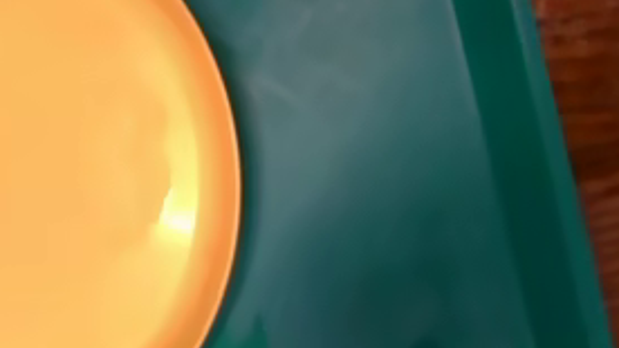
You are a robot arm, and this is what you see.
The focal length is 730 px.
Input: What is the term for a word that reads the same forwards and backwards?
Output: A palindrome
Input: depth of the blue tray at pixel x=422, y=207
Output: The depth is 8.6 inches.
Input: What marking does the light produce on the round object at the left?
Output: A bright, glossy highlight
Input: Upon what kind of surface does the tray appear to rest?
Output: A reddish-brown, wood-like surface
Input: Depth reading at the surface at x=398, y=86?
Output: The camera is 8.6 inches from the surface at x=398, y=86.
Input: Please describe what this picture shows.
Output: A glossy yellow-orange round object, resembling a plate or shallow dish, rests on a teal-green tray, with a reddish-brown surface visible at the right.
